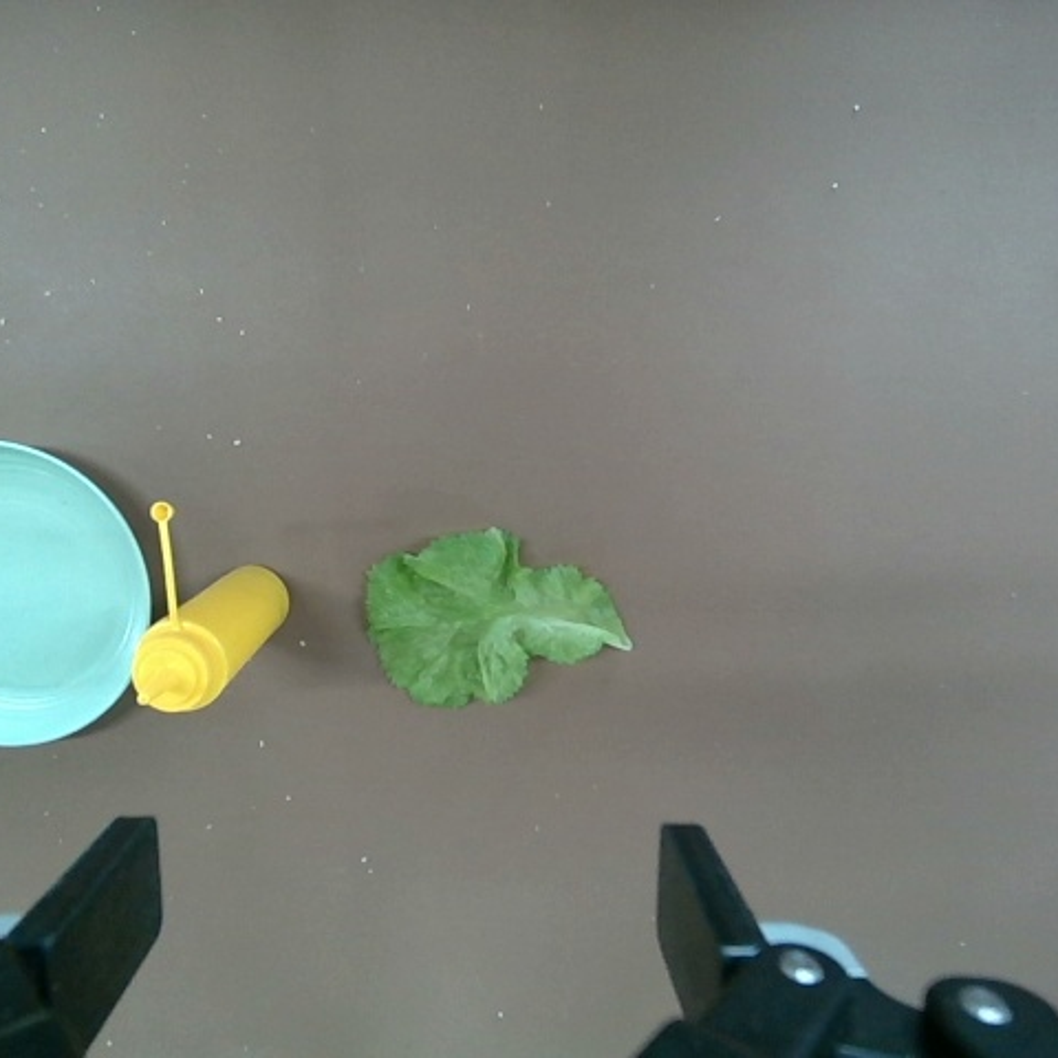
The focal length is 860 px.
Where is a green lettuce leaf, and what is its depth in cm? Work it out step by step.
Pixel: (463, 616)
Opposite edges: (381, 656), (580, 573)
Span in the image = sqrt((580 - 381)**2 + (656 - 573)**2) = 216 px
Physical span ~ 13.9 cm
Depth = focal length * physical span / span in the image = 860 * 13.9 / 216 = 55.3 cm
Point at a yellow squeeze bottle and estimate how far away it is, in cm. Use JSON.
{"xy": [190, 655], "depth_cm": 40.7}
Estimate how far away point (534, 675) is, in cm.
56.2
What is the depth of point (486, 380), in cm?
53.2
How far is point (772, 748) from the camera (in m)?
0.565
